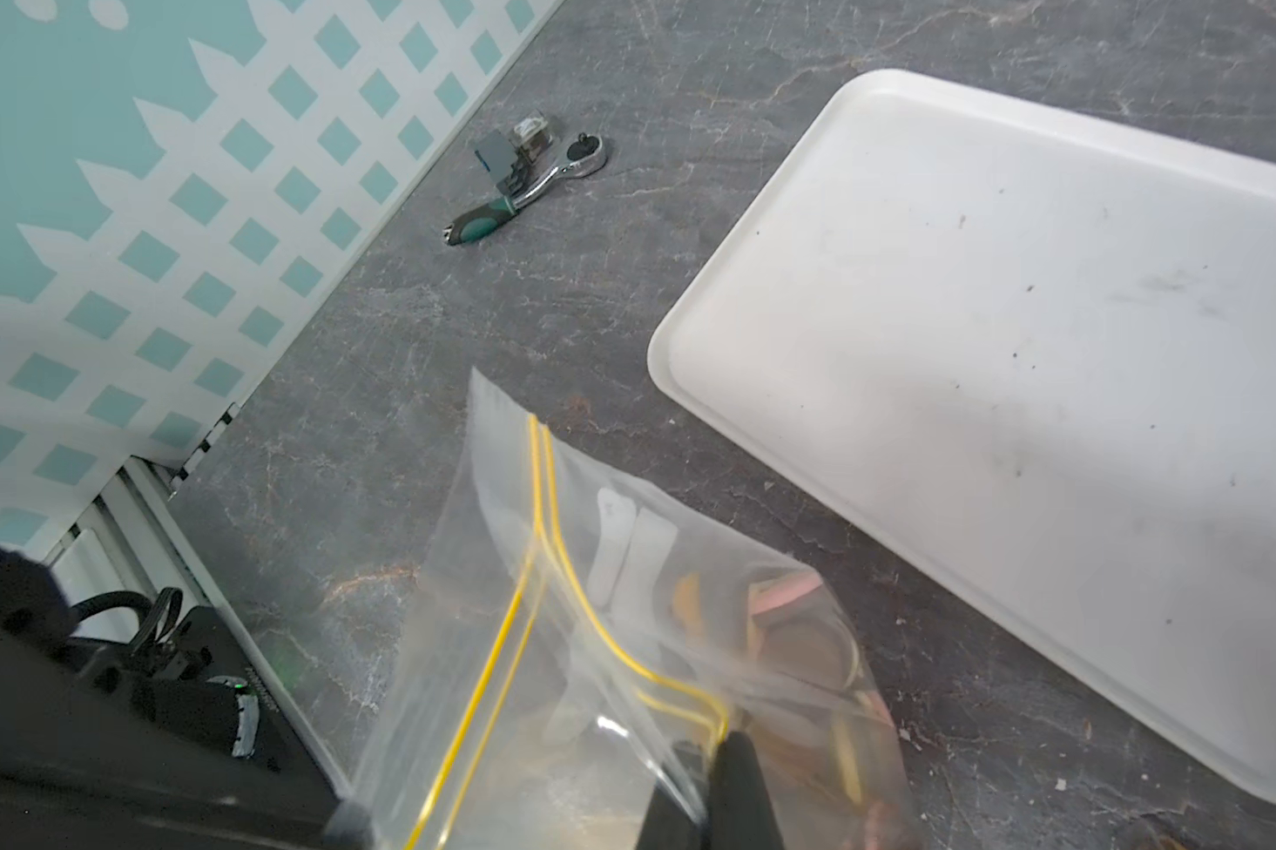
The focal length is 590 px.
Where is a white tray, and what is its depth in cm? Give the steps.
Location: (1163, 380)
Endpoints: (991, 616), (1224, 152)
Apparent size = sqrt((1224 - 991)^2 + (616 - 152)^2) = 519 px
Physical size: about 27.7 cm
Depth = focal length * physical size / apparent size = 590 * 27.7 / 519 = 31.5 cm
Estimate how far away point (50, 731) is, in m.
0.08
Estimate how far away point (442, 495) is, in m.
0.41
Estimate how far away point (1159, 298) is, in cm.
31.0
